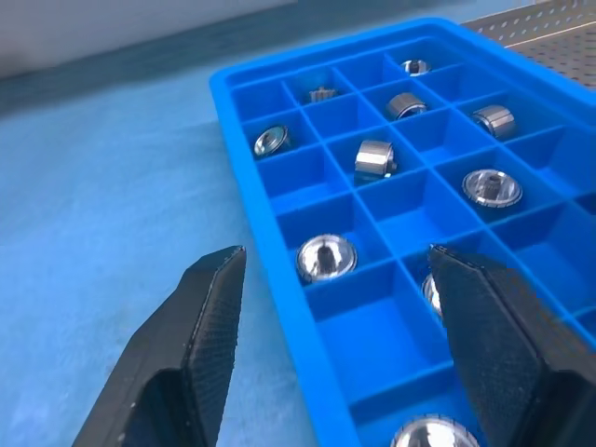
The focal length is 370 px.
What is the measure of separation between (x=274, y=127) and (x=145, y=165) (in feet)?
0.432

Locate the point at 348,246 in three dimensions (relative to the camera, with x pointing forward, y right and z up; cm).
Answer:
(20.8, 2.8, -1.1)

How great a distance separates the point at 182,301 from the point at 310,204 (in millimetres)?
159

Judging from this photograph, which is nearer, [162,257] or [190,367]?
[190,367]

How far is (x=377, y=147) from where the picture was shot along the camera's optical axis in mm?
255

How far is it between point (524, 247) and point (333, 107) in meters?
0.178

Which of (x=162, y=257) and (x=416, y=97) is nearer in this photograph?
(x=162, y=257)

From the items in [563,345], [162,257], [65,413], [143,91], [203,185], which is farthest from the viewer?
[143,91]

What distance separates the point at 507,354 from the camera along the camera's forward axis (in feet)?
0.219

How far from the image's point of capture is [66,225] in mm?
297

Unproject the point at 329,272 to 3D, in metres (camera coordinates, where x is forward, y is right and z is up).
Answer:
(0.202, 0.017, -0.025)

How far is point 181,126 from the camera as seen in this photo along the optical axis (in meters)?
0.380

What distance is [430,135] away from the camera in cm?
28.1

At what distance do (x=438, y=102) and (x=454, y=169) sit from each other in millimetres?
76

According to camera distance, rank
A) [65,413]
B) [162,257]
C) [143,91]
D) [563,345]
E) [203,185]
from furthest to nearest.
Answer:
[143,91], [203,185], [162,257], [65,413], [563,345]

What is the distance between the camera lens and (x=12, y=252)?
11.24 inches

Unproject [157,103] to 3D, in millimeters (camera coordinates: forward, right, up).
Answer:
(427, -165, 144)

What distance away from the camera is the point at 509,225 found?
202 mm

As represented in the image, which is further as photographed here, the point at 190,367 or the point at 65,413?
the point at 65,413

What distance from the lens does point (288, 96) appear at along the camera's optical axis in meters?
0.327

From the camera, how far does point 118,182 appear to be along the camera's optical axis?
32.7 centimetres

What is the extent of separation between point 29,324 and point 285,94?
0.265 meters

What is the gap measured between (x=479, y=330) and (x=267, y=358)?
0.138 meters
